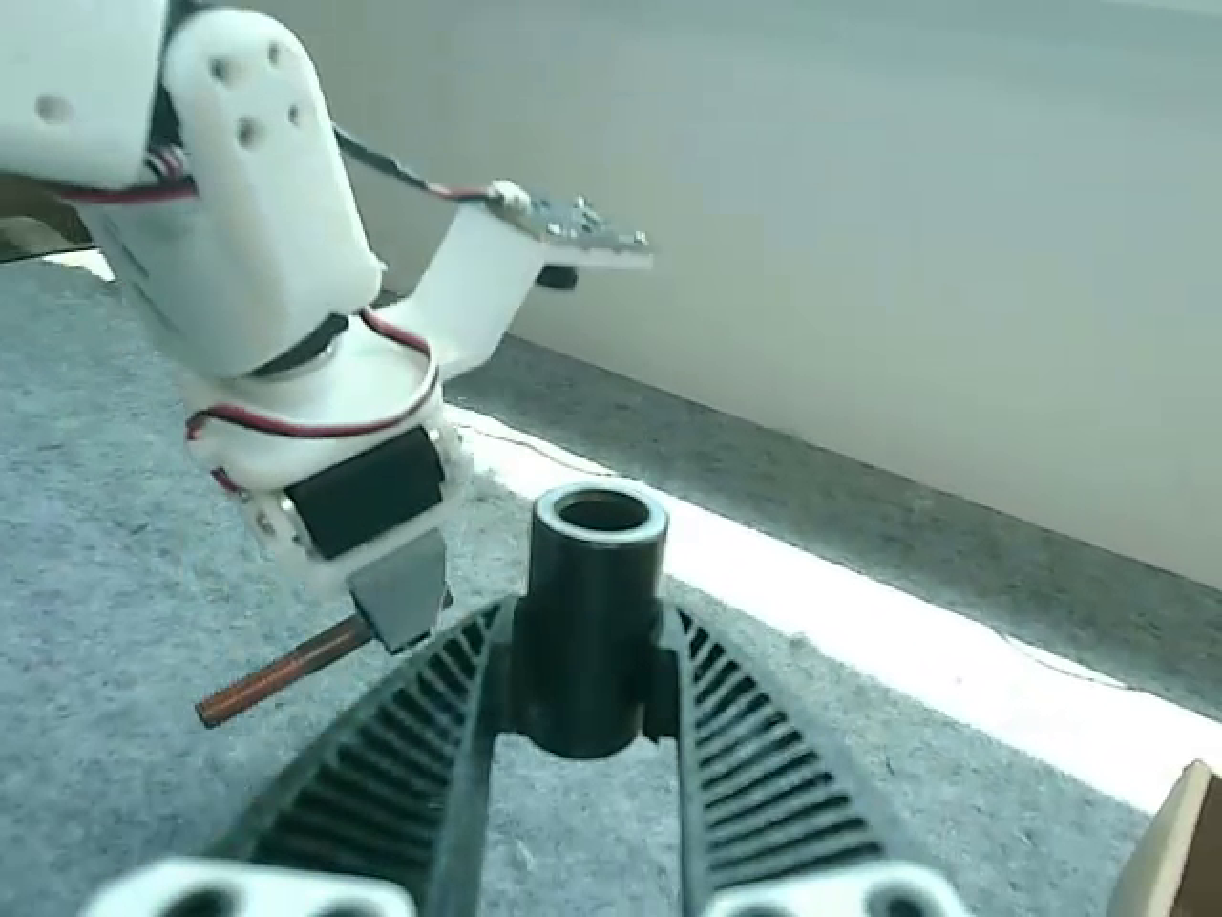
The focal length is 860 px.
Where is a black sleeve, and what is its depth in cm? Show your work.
Pixel: (594, 612)
Opposite edges: (518, 612), (657, 625)
Size in the image = √((657 − 518)² + (625 − 612)²) = 140 px
Actual size ≈ 1.9 cm
Distance from the camera = focal length × actual size ÷ size in the image = 860 × 1.9 ÷ 140 = 11.7 cm
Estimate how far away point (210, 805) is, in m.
0.251
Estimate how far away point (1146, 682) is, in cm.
35.3
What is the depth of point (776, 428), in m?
0.518
